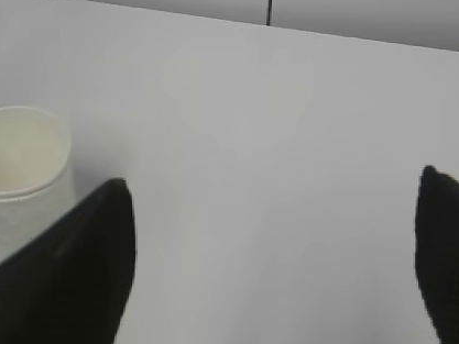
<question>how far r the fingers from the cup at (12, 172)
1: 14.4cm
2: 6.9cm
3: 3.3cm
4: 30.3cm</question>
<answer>4</answer>
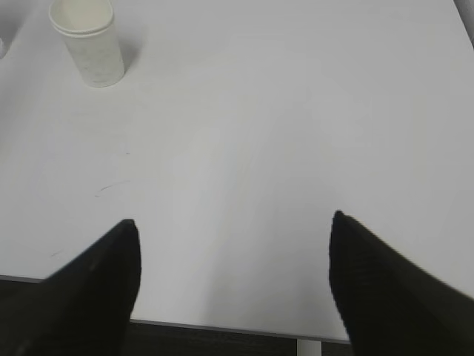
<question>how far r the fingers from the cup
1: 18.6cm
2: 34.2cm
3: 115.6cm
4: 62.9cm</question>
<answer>2</answer>
